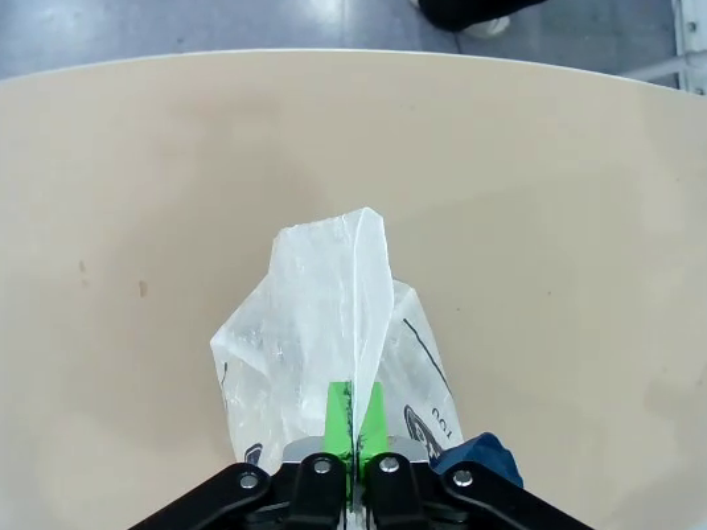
Query: Where along the depth axis is the spot at (54, 324), counting from the camera?
(A) 28.5 in (B) 14.3 in
Result: B
Query: The spot at (87, 54) and the spot at (582, 514): which is further from the camera?
(A) the spot at (87, 54) (B) the spot at (582, 514)
Result: A
Query: camera distance: the spot at (53, 332) less than the spot at (439, 484)?
(A) Yes (B) No
Result: B
Query: Is it more than 30 in from the camera to the spot at (555, 193)?
(A) No (B) Yes
Result: A
